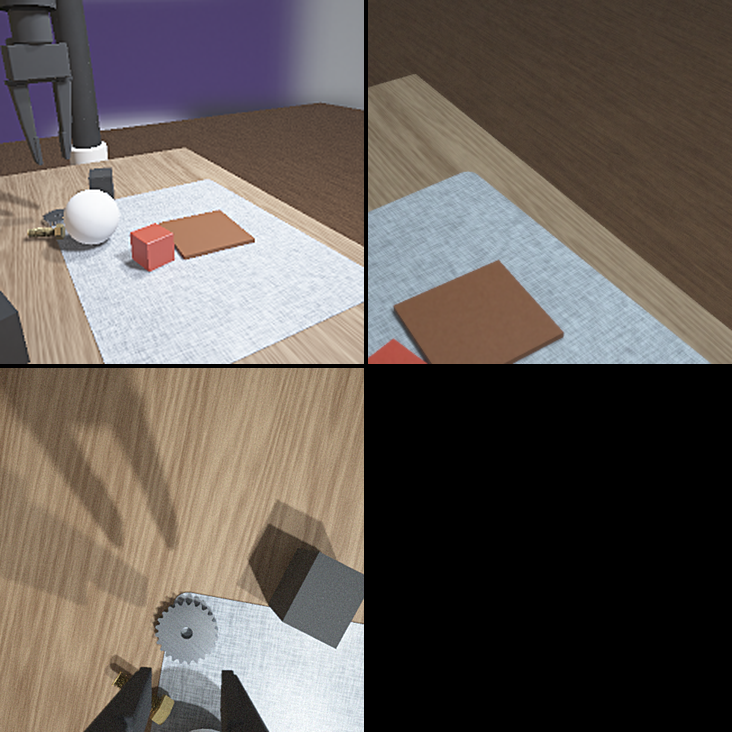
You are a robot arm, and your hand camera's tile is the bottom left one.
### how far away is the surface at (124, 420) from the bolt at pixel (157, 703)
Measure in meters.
0.212 m

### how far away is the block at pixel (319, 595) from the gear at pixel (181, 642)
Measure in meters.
0.105 m

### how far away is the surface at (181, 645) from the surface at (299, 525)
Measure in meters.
0.126 m

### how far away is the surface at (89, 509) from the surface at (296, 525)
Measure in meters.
0.157 m

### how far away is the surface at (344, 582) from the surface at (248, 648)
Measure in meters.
0.090 m

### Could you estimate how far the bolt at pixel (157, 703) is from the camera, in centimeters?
22.8 cm

